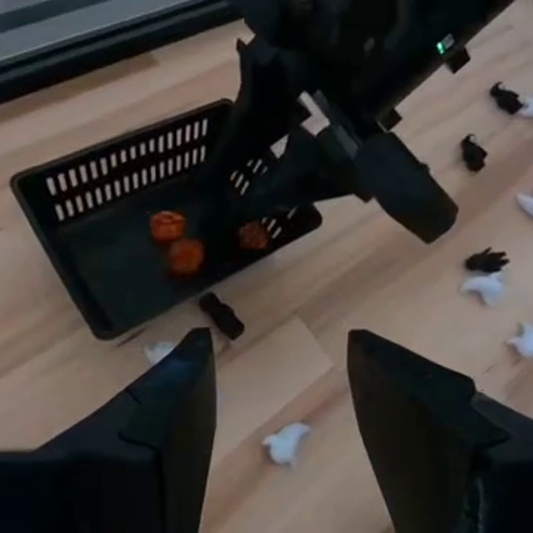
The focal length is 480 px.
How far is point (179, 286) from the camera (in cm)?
32.3
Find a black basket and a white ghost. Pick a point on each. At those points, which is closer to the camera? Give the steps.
Black basket: pixel (91, 194), depth ≈ 31.6 cm
White ghost: pixel (282, 443), depth ≈ 28.6 cm
Compare the depths: 28.6 < 31.6
Closer: white ghost
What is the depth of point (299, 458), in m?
0.294
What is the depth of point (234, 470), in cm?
28.3
